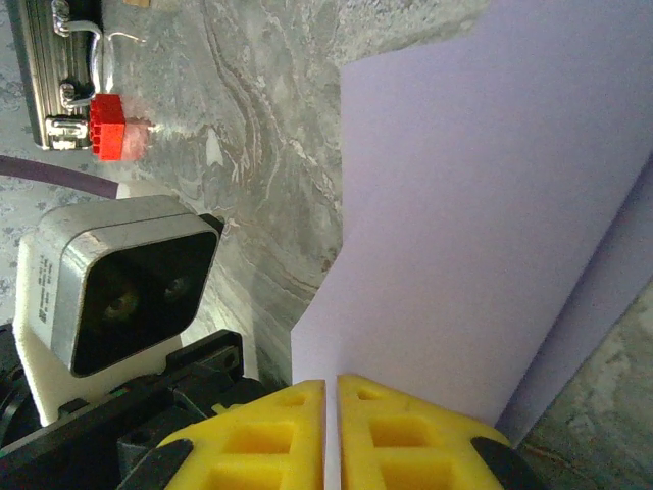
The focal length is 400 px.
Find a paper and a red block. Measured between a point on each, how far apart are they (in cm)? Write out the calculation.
Paper: at (511, 128), depth ≈ 6.7 cm
Red block: at (107, 117), depth ≈ 35.2 cm
Offset across the image ≈ 24.6 cm
Depth offset = 35.2 - 6.7 = 28.5 cm
Total distance = √(offset across the image² + depth offset²) = √(24.6² + 28.5²) = 37.6 cm
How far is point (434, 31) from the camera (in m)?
0.079
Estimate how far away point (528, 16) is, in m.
0.063
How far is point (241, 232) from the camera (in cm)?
17.4
